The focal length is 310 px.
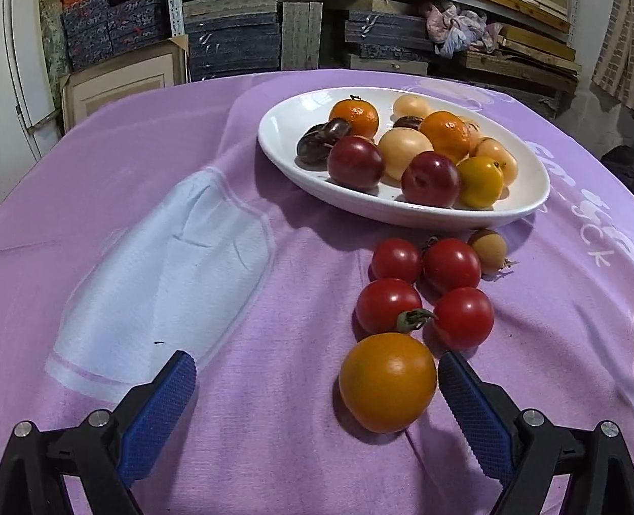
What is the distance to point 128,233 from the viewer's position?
163 millimetres

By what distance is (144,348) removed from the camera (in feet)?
0.446

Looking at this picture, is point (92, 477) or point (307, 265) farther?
point (307, 265)

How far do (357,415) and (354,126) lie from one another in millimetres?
225

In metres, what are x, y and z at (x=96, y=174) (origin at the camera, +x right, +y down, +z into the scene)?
(-0.248, -0.095, 0.278)

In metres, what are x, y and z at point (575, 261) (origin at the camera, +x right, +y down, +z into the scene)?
(0.205, 0.001, 0.183)

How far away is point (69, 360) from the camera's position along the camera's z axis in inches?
4.12

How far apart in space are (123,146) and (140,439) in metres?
0.377

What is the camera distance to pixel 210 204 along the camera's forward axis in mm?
204

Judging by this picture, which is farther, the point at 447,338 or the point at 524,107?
the point at 524,107

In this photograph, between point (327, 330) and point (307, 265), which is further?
point (307, 265)

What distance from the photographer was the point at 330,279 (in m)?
0.173

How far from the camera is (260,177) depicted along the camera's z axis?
0.788 ft

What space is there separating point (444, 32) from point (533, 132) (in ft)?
3.108

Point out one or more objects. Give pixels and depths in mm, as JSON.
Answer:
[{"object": "tablecloth", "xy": [266, 478], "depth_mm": 100}, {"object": "white plate", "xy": [281, 134], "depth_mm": 256}]

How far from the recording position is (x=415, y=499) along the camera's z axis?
0.304ft

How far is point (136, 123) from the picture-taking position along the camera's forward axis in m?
0.381

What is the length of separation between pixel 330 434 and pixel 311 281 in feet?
0.274
